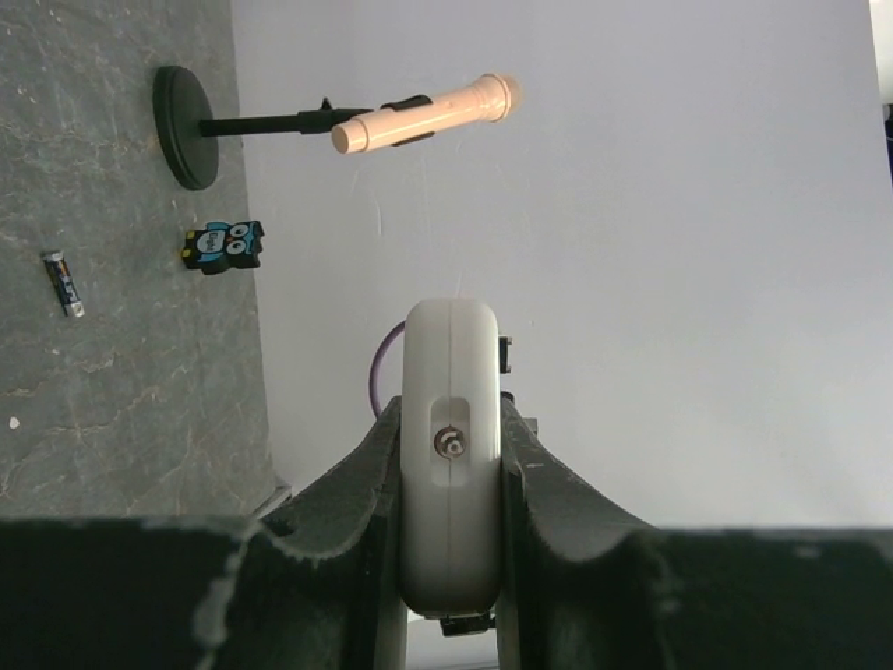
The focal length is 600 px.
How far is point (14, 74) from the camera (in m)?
0.347
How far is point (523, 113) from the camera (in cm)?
86.3
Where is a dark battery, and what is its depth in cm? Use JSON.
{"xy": [55, 258], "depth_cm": 36.1}
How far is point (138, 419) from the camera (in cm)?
45.0
